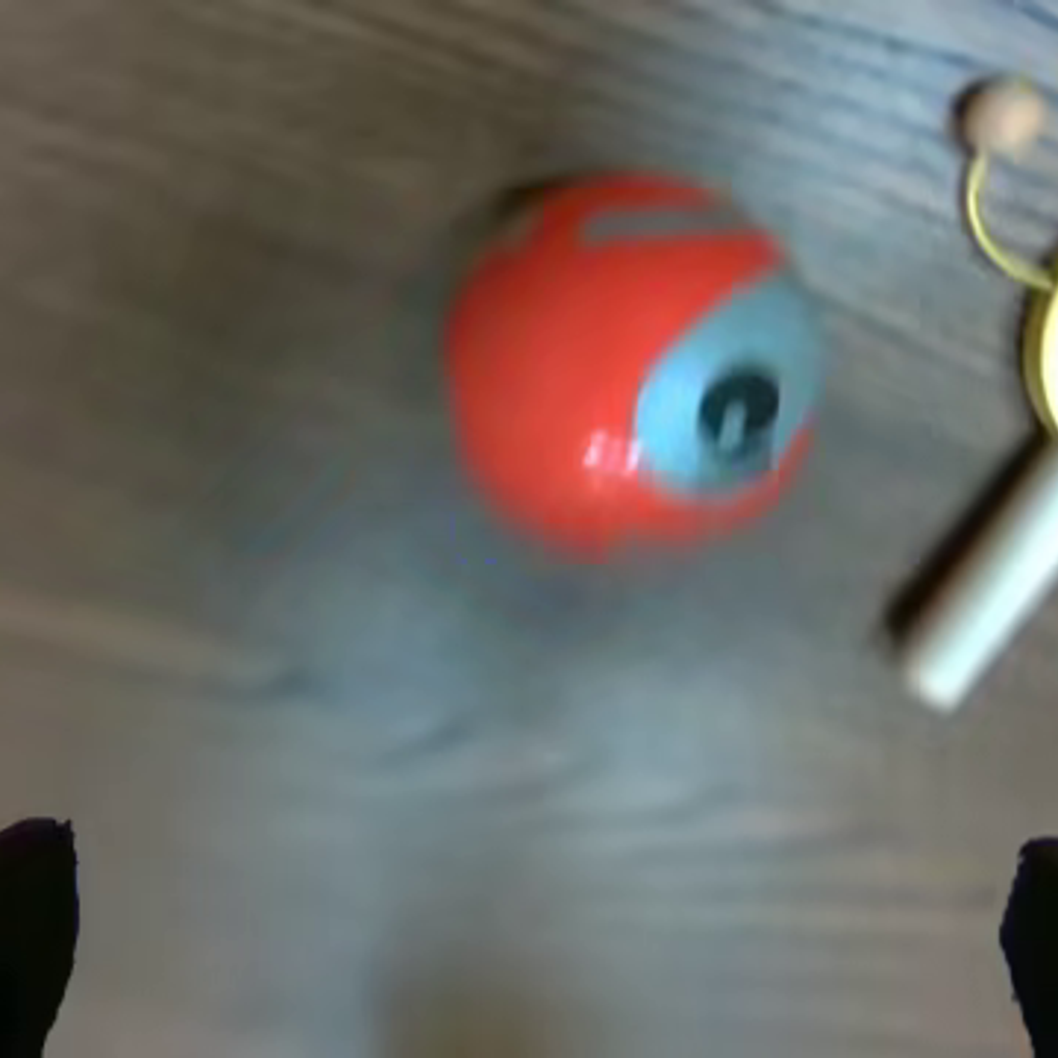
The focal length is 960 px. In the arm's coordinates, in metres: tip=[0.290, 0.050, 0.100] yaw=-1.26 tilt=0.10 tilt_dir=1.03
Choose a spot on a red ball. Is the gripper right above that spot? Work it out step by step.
Red ball: pixel (633, 339)
Spot straight below the gripper: (581, 504)
Gap right in the picture ≈ 0.008 m
Gap up in the picture ≈ 0.044 m
Picture right, in the arm's axes = (cos(yaw), sin(yaw)) = (cos(-1.26), sin(-1.26)) = (0.306, -0.952)
Picture up, in the arm's axes = (-sin(yaw), cos(yaw)) = (0.952, 0.306)
Move = gap right × picture right + gap up × picture up = 0.008 × (0.306, -0.952) + 0.044 × (0.952, 0.306) = (0.044, 0.006) m
New position = tip + move = (0.290, 0.050) + (0.044, 0.006) = (0.334, 0.056) m
Distance to move = √(0.044² + 0.006²) = 0.044 m
Lined up (within 0.02 m)? 0.044 ≥ 0.02, so no
